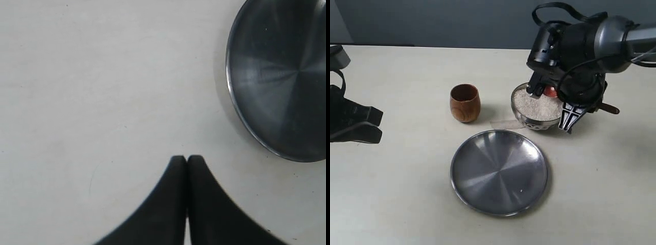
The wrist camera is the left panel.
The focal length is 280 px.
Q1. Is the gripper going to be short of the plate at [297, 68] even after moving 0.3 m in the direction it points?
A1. No

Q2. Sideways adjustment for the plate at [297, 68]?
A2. 0.128 m to the right

